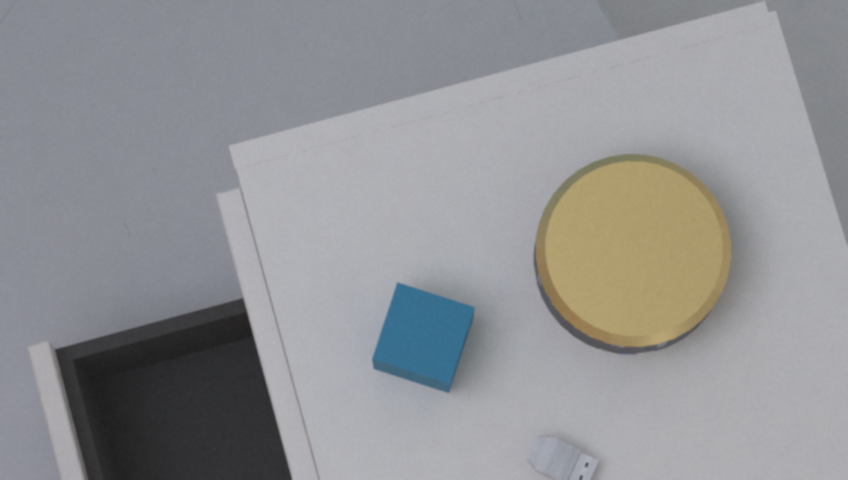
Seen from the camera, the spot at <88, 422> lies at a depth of 1.6 metres.
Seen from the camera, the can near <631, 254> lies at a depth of 1.3 metres.
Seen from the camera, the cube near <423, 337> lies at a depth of 1.3 metres.
